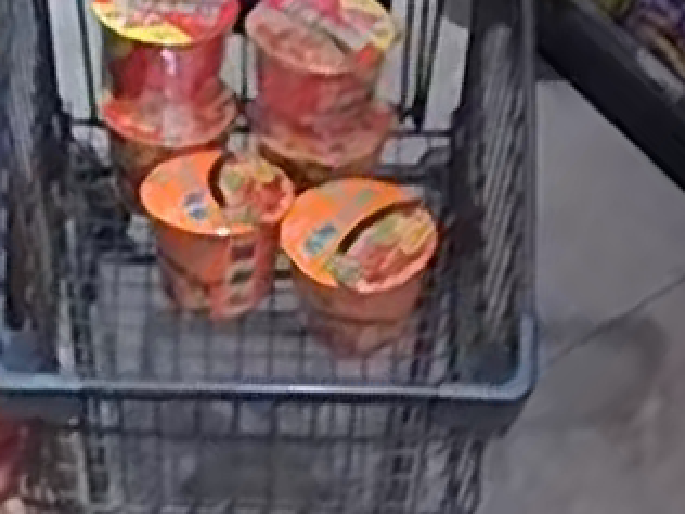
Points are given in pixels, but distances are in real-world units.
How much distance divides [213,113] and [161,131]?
0.053 metres

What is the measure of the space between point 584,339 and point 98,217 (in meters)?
0.665

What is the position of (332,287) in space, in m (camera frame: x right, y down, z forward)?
(-0.008, 0.025, 1.155)

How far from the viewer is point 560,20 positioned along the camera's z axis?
6.293 ft

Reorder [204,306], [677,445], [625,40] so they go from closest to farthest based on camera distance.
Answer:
1. [204,306]
2. [677,445]
3. [625,40]

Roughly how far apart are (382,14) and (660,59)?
0.653 meters

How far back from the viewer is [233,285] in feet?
3.931

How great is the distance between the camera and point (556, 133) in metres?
2.010

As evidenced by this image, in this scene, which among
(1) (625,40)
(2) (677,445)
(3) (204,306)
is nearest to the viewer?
(3) (204,306)

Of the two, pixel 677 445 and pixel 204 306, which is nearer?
pixel 204 306

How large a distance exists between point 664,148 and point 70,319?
2.976 feet

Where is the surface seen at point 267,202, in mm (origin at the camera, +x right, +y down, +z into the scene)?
(-66, -48, 1201)

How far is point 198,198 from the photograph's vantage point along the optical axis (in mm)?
1192

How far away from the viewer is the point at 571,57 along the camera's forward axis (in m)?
1.922

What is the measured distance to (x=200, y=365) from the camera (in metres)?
1.215

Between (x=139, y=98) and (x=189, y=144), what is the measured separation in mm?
63

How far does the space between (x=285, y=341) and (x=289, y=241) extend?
108 millimetres

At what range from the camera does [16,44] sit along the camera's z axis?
1.320 m

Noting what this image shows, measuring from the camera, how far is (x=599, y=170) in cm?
172.5

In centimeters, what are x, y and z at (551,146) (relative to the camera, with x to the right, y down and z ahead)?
(30.8, -16.3, 202.4)

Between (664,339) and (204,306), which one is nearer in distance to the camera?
(204,306)

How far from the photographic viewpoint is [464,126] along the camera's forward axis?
136.8 cm

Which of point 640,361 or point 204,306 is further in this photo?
point 640,361
